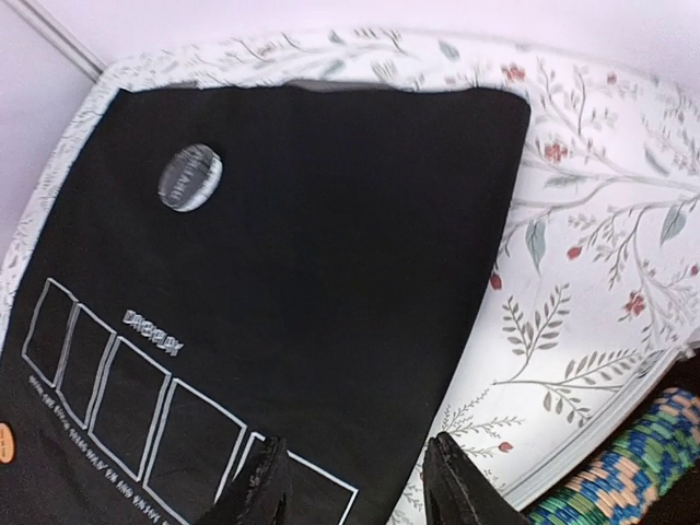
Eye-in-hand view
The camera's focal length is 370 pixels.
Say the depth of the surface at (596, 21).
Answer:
Around 18.9 centimeters.
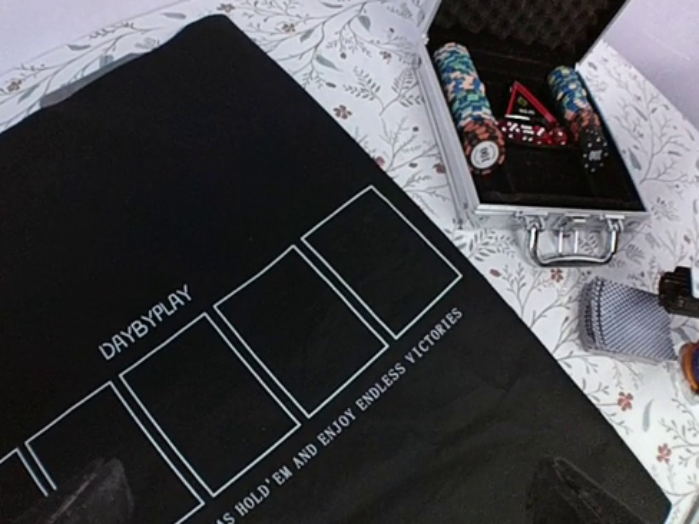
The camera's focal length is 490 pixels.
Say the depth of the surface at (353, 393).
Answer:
Around 30.5 centimeters.
